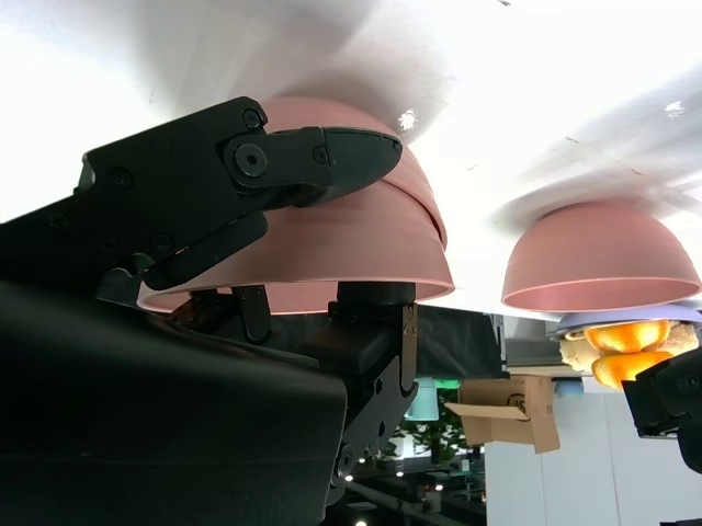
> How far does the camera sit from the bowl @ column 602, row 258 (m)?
Somewhere near 0.23 meters.
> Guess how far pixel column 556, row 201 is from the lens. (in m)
That's 0.28 meters.
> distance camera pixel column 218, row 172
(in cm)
Depth: 8 centimeters.
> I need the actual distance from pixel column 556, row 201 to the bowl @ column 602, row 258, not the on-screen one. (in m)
They're about 0.06 meters apart.
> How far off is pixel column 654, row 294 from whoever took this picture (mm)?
Close to 287 millimeters.
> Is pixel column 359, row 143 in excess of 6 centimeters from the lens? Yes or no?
yes
